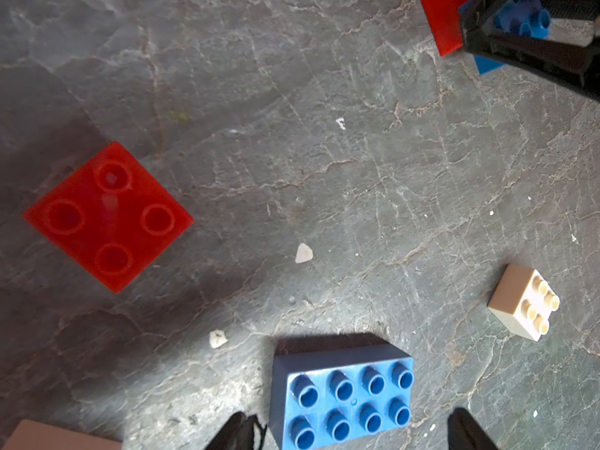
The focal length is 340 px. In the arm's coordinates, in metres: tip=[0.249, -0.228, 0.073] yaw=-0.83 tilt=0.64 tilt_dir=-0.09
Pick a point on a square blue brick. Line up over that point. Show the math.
Square blue brick: pixel (341, 393)
Going straight down, the gripper lands at: (293, 364)
Error right in the image ≈ 0.020 m
Error up in the image ≈ -0.014 m
Image right, in the arm's axes = (cos(yaw), sin(yaw)) = (cos(-0.83), sin(-0.83)) = (0.675, -0.738)
Image up, in the arm's axes = (-sin(yaw), cos(yaw)) = (0.738, 0.675)
Move = error right × image right + error up × image up = 0.020 × (0.675, -0.738) + (-0.014) × (0.738, 0.675) = (0.003, -0.024) m
Target = tip + move = (0.249, -0.228) + (0.003, -0.024) = (0.252, -0.252) m
Length of the move = √(0.003² + (-0.024)²) = 0.024 m
Lined up before moving (within 0.02 m)? 0.024 ≥ 0.02, so no
